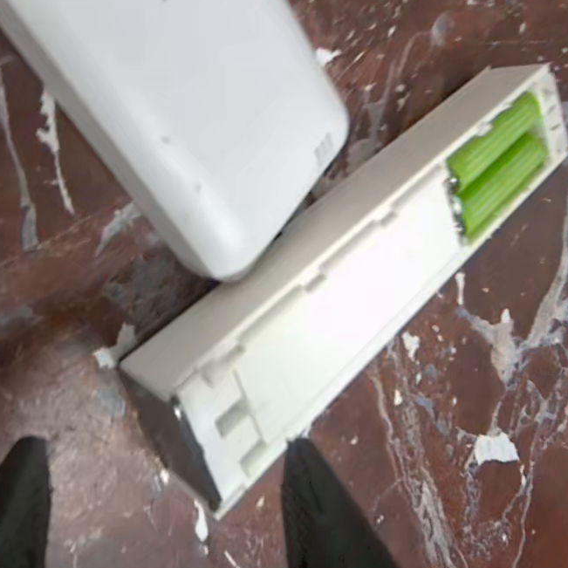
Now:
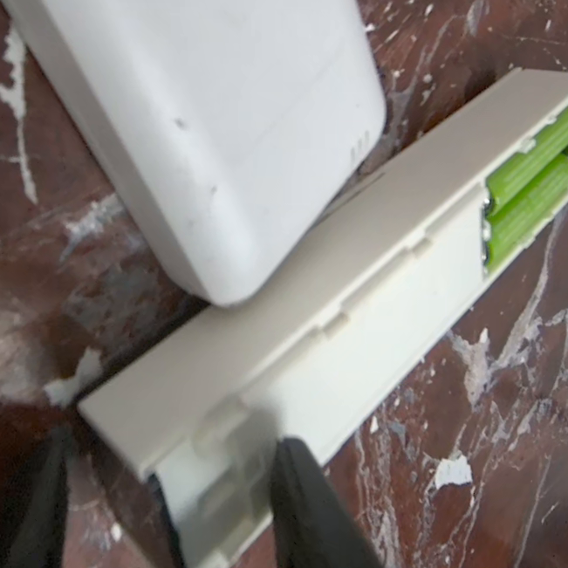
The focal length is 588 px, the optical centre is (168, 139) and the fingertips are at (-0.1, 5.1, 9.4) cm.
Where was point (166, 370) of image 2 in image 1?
[181, 331]
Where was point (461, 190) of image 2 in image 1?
[421, 171]
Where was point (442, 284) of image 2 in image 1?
[420, 252]
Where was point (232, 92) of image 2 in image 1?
[203, 114]
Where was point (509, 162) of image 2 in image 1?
[468, 145]
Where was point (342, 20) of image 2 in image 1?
[290, 51]
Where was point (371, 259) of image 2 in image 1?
[342, 232]
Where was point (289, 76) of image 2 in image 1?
[249, 98]
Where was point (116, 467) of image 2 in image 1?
[154, 415]
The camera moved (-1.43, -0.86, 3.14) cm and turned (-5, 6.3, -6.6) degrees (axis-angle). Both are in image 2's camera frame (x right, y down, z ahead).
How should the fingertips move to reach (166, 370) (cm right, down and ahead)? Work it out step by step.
In image 1: (181, 331)
Lens distortion: small
Without the rotation = (181, 331) rotated by (5, -6.3, 6.6) degrees = (98, 273)
Parallax in y = 273 - 370 = -97 px
Pixels from centre = 273 - 139 = 134 px
Depth = (focal length * move down - pixels from centre * move ahead) / parallax = (588 * (-0.86) - 134 * 3.14) / (-97) = (-505.68 - 420.76) / (-97) = -926.44 / (-97) = 9.6 cm
Right of the camera ~ 0.0 cm
Down from the camera ~ 3.5 cm
Offset = (right, down, depth) - fingertips = (0.0, 3.5, 9.6) - (-0.1, 5.1, 9.4) = (0.1, -1.6, 0.2) cm
Between the fingers? maybe
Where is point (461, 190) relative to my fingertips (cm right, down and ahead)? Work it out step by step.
In image 1: (421, 171)
Lens distortion: small
Without the rotation = (421, 171) rotated by (5, -6.3, 6.6) degrees = (345, 143)
Parallax in x = 345 - 461 = -116 px
Pixels from centre = 345 - 168 = 177 px
Depth = (focal length * move right - pixels from centre * move ahead) / parallax = (588 * (-1.43) - 177 * 3.14) / (-116) = (-840.84 - 555.78) / (-116) = -1396.62 / (-116) = 12.0 cm
Right of the camera = (x - centre x) * depth / focal length = (461 - 168) * 12.0 / 588 = 6.0 cm
Down from the camera = (y - centre y) * depth / focal length = (190 - 139) * 12.0 / 588 = 1.0 cm
Offset = (right, down, depth) - fingertips = (6.0, 1.0, 12.0) - (-0.1, 5.1, 9.4) = (6.1, -4.1, 2.6) cm
Between the fingers? no
